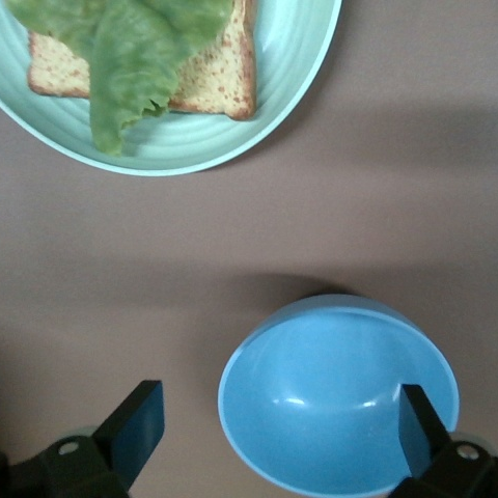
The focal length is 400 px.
With depth held fixed, what translation aligns the gripper with the green bowl at (171, 144)? Report lengths in millimetres. Roughly is fine.
Answer: 65 millimeters left and 117 millimeters up.
Tell the distance of the fingers tips to the blue bowl at (309, 389). Report lengths in millimetres. Roughly is fine.
Answer: About 119 millimeters.
After going 44 millimeters forward, am I still short of the green bowl at (171, 144)?
Answer: Yep.
